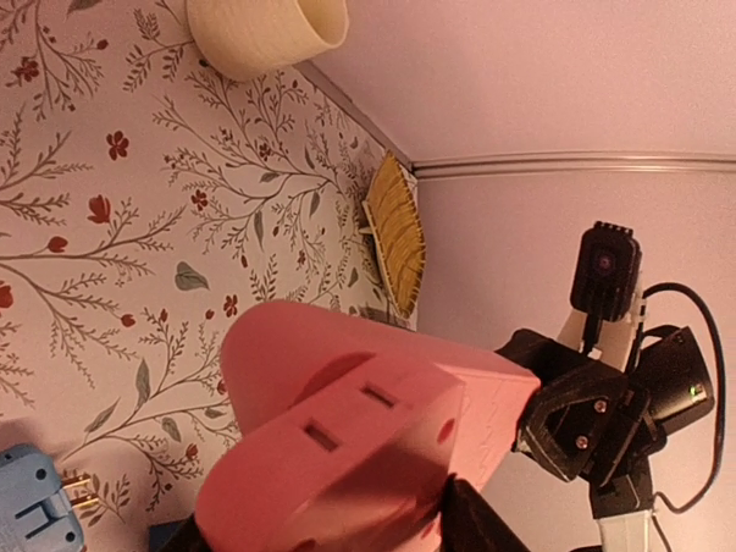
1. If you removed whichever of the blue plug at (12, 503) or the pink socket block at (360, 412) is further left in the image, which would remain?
the pink socket block
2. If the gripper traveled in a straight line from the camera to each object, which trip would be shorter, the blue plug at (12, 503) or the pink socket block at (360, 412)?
the pink socket block
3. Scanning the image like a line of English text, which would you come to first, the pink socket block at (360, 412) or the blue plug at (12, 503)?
the blue plug
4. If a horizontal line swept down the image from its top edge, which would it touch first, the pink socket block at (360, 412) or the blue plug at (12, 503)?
the pink socket block
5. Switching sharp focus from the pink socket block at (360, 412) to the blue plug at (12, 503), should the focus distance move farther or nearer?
farther
